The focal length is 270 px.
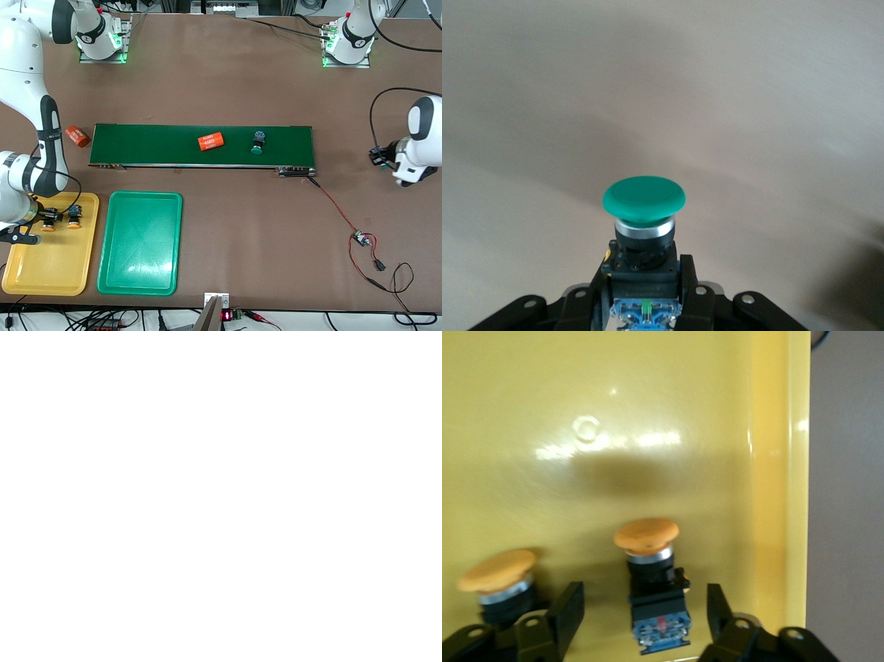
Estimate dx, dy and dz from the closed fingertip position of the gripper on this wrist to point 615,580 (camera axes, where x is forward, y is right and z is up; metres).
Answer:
(0.019, -0.023, 0.003)

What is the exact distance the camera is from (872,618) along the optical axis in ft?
0.721

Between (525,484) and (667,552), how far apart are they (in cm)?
9.7

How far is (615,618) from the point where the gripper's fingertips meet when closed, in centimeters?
4.2

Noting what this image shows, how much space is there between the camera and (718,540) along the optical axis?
189mm

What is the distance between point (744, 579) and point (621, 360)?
171 millimetres

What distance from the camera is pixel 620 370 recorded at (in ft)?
0.540

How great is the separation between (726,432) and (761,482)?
4.1 cm

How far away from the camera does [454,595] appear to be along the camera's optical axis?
0.168 meters

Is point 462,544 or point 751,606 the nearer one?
point 462,544

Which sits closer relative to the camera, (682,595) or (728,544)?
(682,595)

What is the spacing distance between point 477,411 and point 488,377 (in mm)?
21

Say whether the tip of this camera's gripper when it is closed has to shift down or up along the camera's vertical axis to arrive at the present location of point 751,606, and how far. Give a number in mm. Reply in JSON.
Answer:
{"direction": "down", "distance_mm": 22}

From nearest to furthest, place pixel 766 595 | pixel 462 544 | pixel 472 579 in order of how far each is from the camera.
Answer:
pixel 472 579 → pixel 462 544 → pixel 766 595

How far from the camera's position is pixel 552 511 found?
0.557 feet

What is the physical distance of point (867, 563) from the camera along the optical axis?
8.34 inches

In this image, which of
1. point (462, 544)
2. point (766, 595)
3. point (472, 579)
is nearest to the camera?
point (472, 579)

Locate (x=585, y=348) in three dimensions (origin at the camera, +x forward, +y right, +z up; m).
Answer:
(0.160, -0.048, 0.090)

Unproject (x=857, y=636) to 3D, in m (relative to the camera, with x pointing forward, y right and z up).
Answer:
(0.220, 0.160, -0.115)

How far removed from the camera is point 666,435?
0.174m

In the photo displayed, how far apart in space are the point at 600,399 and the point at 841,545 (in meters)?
0.207

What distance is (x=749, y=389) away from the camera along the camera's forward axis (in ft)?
0.577

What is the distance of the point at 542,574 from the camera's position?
17.5 centimetres

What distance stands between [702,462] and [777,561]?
0.279 ft

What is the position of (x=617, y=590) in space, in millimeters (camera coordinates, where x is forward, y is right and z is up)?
(184, -32, -64)

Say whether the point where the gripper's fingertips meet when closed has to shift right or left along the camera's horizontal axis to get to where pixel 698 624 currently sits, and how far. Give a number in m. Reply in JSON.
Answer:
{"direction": "right", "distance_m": 0.036}

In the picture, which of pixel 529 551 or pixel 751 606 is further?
pixel 751 606
